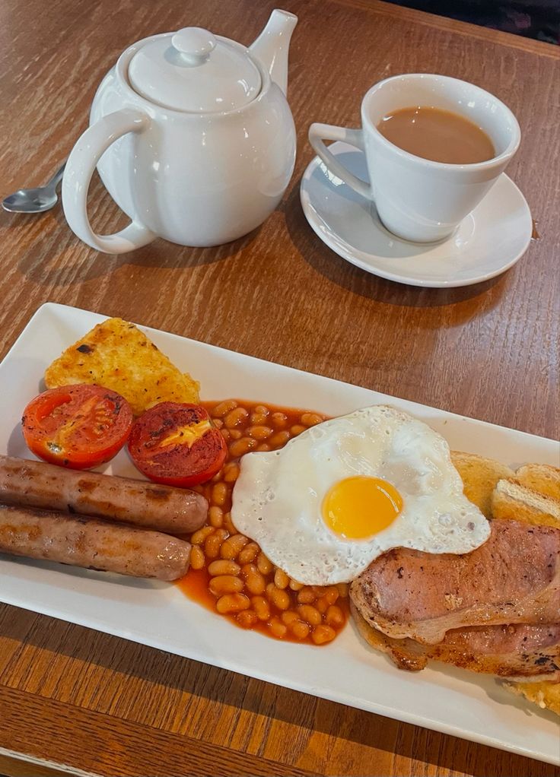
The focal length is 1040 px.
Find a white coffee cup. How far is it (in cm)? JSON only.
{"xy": [416, 177], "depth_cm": 59.3}
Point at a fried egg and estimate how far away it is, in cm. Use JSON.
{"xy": [354, 496], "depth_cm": 52.9}
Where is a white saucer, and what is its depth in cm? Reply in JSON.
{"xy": [405, 257], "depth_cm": 64.3}
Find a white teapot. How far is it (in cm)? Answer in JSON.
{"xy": [188, 138], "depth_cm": 56.0}
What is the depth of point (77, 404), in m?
0.53
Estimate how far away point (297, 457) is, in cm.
54.5
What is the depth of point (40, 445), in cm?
52.2
